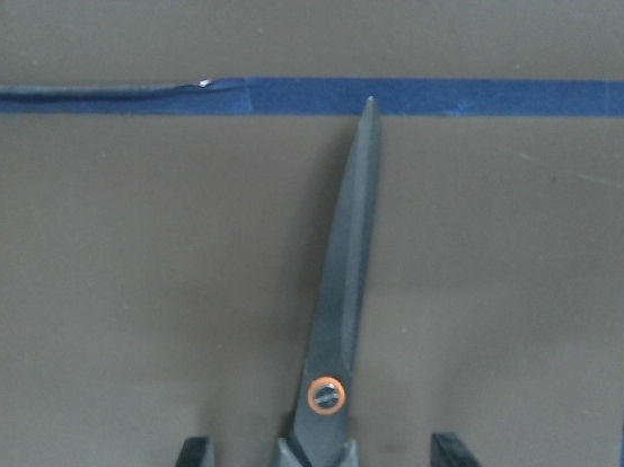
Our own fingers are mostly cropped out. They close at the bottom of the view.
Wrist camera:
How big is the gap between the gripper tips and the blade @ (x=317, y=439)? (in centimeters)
1.7 cm
